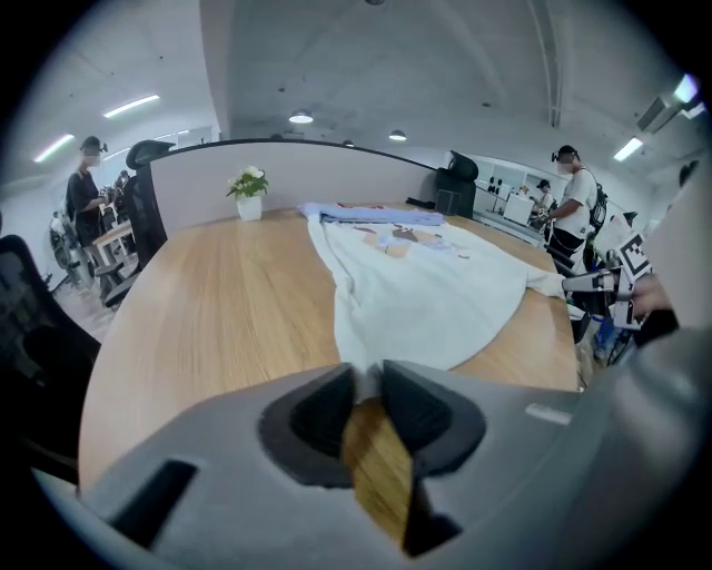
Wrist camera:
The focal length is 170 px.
For this photo, is the low partition at (335,173) or the spot at (366,190) closer to the camera? Answer: The low partition at (335,173).
Does the spot at (329,185) fall at a range of less than 0.28 m from the camera? Answer yes or no. Answer: No.
Could you estimate how far the spot at (506,225) is from the camera? Answer: 1.105 m.
Find the real distance, not the image one, between the low partition at (335,173) and the spot at (366,190). Answer: 0.189 m.
